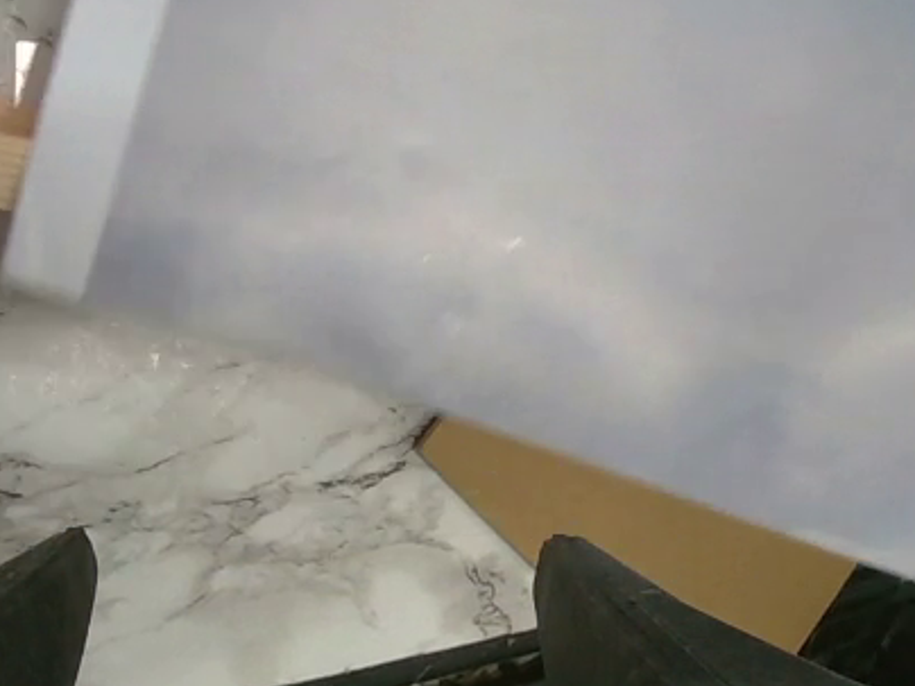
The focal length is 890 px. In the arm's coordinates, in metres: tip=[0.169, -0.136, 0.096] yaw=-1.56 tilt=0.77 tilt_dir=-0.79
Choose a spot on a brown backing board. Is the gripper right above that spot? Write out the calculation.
Brown backing board: pixel (766, 582)
Where the gripper would land: (130, 418)
Offset right in the image ≈ 0.299 m
Offset up in the image ≈ -0.141 m
Image right, in the arm's axes = (cos(yaw), sin(yaw)) = (cos(-1.56), sin(-1.56)) = (0.011, -1.000)
Image up, in the arm's axes = (-sin(yaw), cos(yaw)) = (1.000, 0.011)
Move = offset right * image right + offset up * image up = 0.299 * (0.011, -1.000) + (-0.141) * (1.000, 0.011) = (-0.138, -0.301) m
Target = tip + move = (0.169, -0.136) + (-0.138, -0.301) = (0.031, -0.437) m
Distance to move = sqrt((-0.138)^2 + (-0.301)^2) = 0.331 m
Lined up (within 0.02 m)? 0.331 >= 0.02, so no
